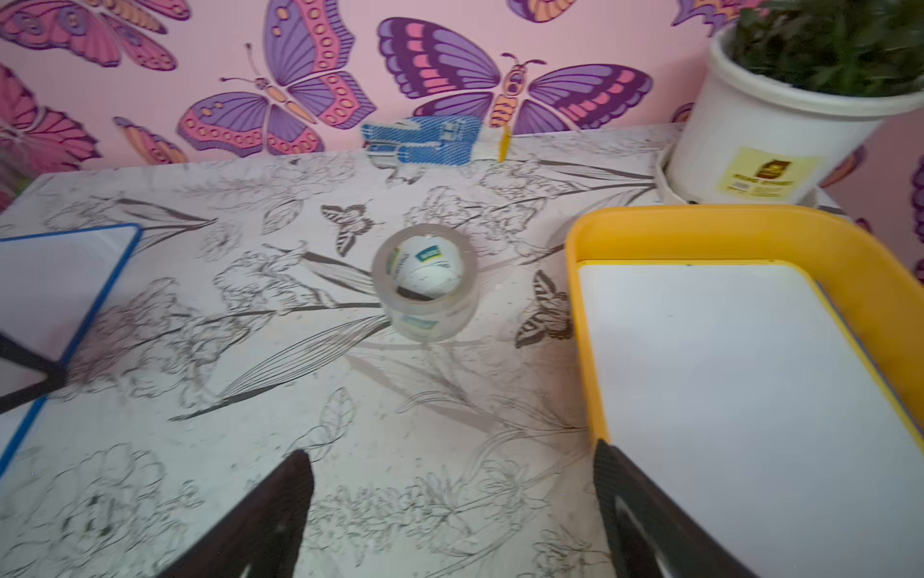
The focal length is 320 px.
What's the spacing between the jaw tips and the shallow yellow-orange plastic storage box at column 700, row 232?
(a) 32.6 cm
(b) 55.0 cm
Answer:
(a)
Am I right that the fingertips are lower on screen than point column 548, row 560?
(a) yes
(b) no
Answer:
(b)
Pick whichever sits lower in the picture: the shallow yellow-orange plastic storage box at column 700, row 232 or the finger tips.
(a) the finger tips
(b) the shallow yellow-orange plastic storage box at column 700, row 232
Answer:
(a)
